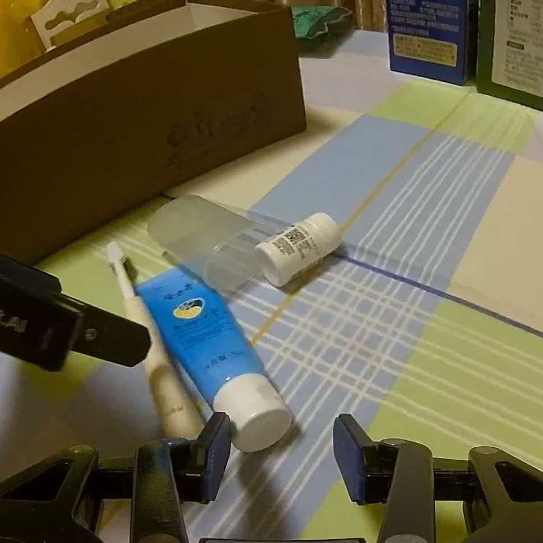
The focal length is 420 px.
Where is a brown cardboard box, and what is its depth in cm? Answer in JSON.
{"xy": [113, 141], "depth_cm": 26.6}
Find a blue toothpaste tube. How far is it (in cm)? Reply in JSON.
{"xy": [199, 333], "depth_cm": 20.8}
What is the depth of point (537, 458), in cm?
15.6
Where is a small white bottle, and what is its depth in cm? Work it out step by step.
Pixel: (296, 248)
Edge pixels: (262, 271), (335, 222)
Apparent size = √((335 - 262)² + (271 - 222)²) = 88 px
Real size ≈ 5.1 cm
Depth = focal length × real size / apparent size = 420 × 5.1 / 88 = 24.3 cm
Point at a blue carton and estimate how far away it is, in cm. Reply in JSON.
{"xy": [428, 7], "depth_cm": 32.0}
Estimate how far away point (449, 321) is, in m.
0.208
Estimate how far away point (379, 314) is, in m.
0.219
